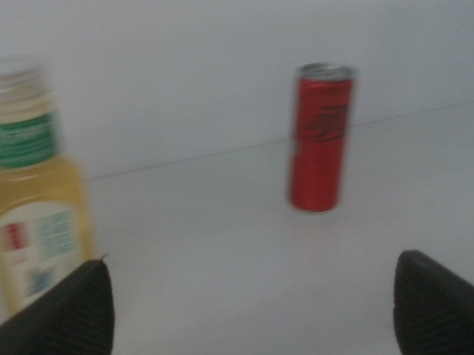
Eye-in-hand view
- If the gripper closed right now aiming at the tea bottle at (x=27, y=186), on which side of the tea bottle at (x=27, y=186), from the camera's view, would the gripper close, right or left?
A. right B. left
- A
- To get the tea bottle at (x=27, y=186) centred in the shot as soon as possible, should the camera turn left or right?
A. left B. right
- A
